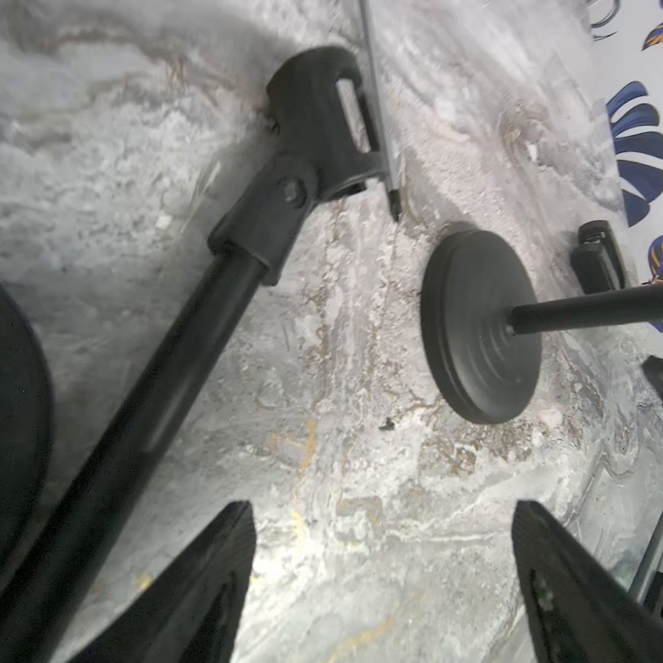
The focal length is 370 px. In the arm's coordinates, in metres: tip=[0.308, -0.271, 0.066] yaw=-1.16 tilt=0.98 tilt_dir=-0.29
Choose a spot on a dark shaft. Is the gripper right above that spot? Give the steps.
Dark shaft: at (53, 578)
Going straight down, the gripper lands at: (279, 487)
Error right in the picture ≈ -0.062 m
Error up in the picture ≈ -0.007 m
Picture right, in the arm's axes = (cos(yaw), sin(yaw)) = (cos(-1.16), sin(-1.16)) = (0.399, -0.917)
Picture up, in the arm's axes = (-sin(yaw), cos(yaw)) = (0.917, 0.399)
Move = error right · picture right + error up · picture up = -0.062 · (0.399, -0.917) + (-0.007) · (0.917, 0.399) = (-0.031, 0.054) m
Target = tip + move = (0.308, -0.271) + (-0.031, 0.054) = (0.277, -0.217) m
Length of the move = √((-0.031)² + 0.054²) = 0.062 m
Lined up (within 0.02 m)? 0.062 ≥ 0.02, so no
